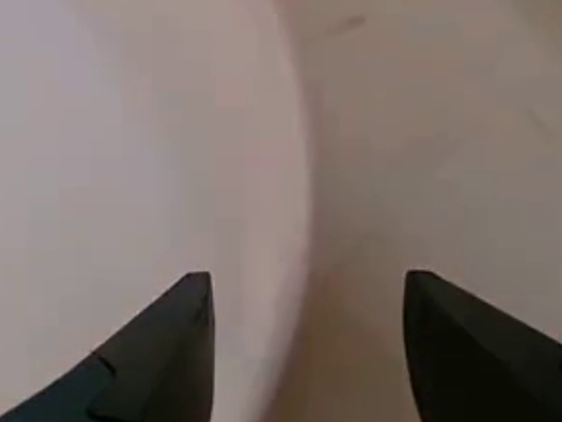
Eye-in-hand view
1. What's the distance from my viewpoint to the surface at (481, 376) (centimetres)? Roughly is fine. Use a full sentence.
The estimated depth of the surface at (481, 376) from the camera is 8 centimetres.
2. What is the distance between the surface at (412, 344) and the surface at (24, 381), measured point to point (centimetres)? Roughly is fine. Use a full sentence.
In the real scene, the surface at (412, 344) and the surface at (24, 381) are separated by 8 centimetres, point to point.
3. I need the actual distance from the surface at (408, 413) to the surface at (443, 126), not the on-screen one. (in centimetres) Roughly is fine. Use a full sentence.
The distance separating the surface at (408, 413) and the surface at (443, 126) is roughly 6 centimetres.
